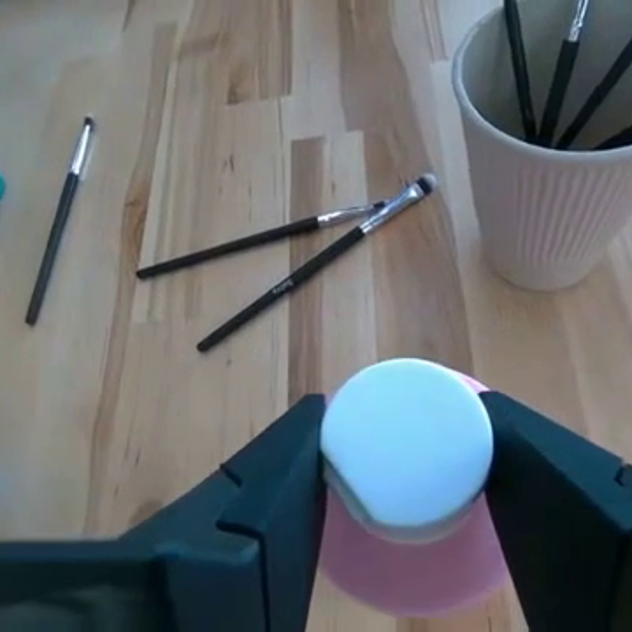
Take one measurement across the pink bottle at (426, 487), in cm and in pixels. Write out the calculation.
Real size ≈ 2.3 cm
Edges: (329, 487), (481, 487)
Apparent size = 481 - 329 = 152 px
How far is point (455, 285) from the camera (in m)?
0.282
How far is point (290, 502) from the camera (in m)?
0.069
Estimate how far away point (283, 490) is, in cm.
6.7
